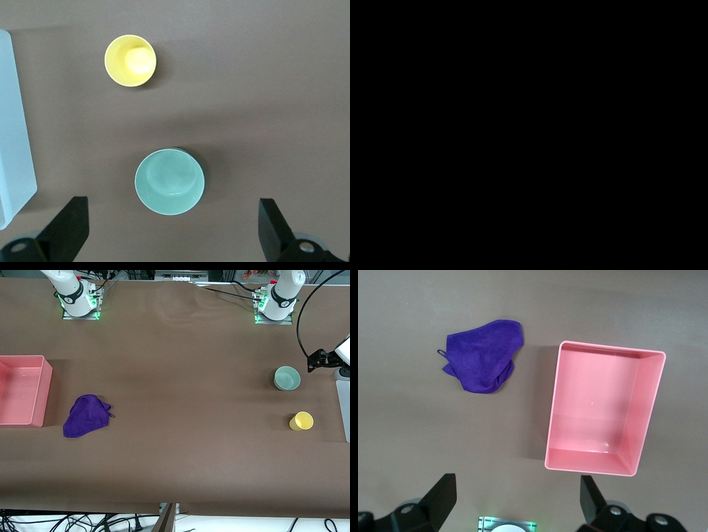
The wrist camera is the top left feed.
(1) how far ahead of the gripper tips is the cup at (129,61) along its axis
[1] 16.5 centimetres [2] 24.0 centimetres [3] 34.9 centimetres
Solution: 3
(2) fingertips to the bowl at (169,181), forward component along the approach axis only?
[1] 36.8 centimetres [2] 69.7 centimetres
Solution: 1
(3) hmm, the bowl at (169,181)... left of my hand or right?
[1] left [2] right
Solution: 1
